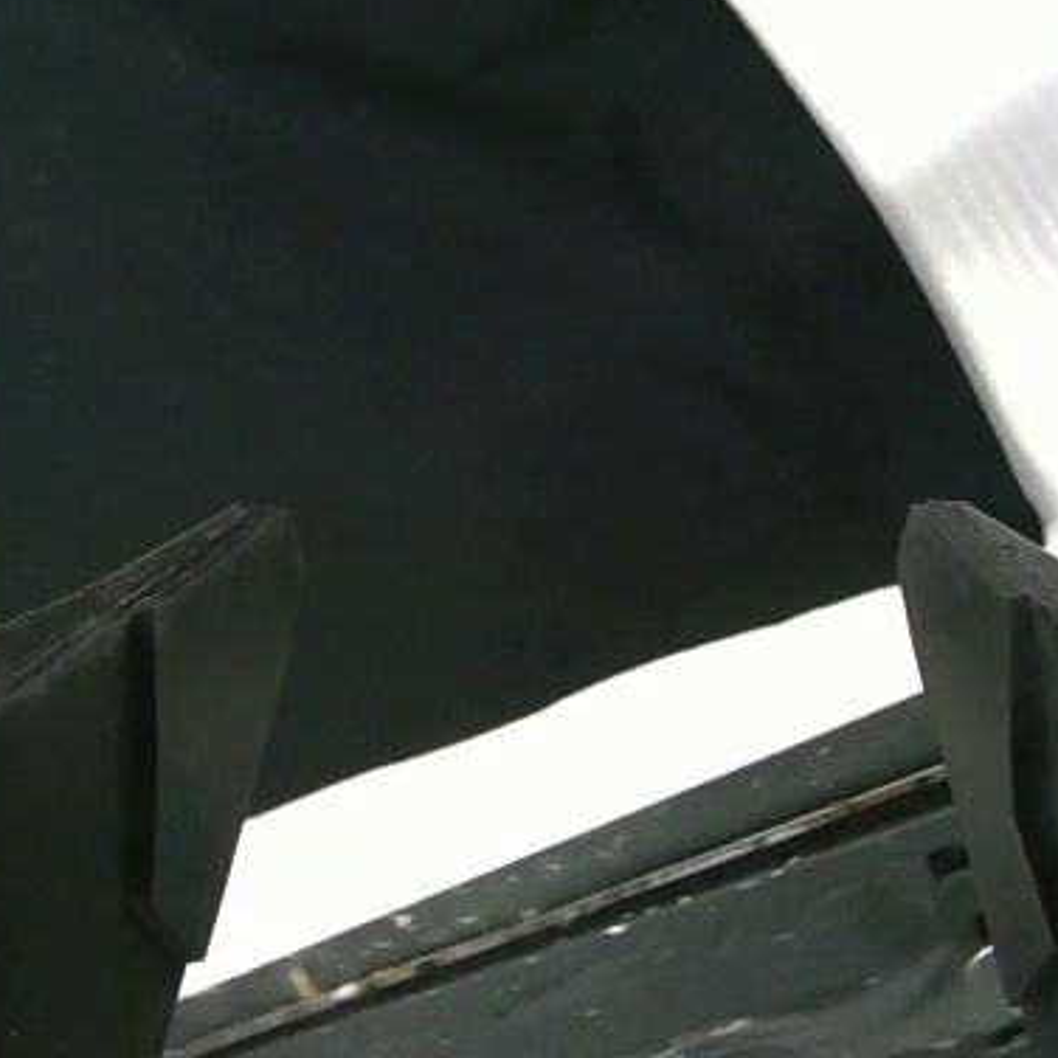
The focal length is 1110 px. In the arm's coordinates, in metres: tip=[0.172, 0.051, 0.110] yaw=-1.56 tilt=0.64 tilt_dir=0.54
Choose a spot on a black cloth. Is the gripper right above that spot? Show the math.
Black cloth: at (220, 142)
Spot straight below the gripper: (771, 344)
Gap right in the image ≈ -0.132 m
Gap up in the image ≈ 0.038 m
Image right, in the arm's axes = (cos(yaw), sin(yaw)) = (cos(-1.56), sin(-1.56)) = (0.011, -1.000)
Image up, in the arm's axes = (-sin(yaw), cos(yaw)) = (1.000, 0.011)
Move = gap right × image right + gap up × image up = -0.132 × (0.011, -1.000) + 0.038 × (1.000, 0.011) = (0.037, 0.132) m
Goal = tip + move = (0.172, 0.051) + (0.037, 0.132) = (0.209, 0.183) m
Length of the move = √(0.037² + 0.132²) = 0.137 m
Lined up (within 0.02 m)? 0.137 ≥ 0.02, so no
